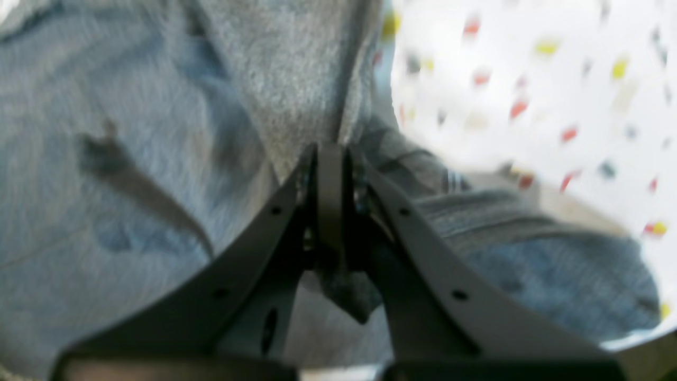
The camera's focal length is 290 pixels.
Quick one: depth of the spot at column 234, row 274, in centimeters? roughly 6.2 cm
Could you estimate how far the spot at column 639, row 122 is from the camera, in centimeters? roughly 13.2 cm
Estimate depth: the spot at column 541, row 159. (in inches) roughly 5.8 in
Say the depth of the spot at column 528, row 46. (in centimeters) roughly 13.7 cm
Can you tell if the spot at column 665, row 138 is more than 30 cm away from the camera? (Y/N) N
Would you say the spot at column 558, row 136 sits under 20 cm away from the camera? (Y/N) Y
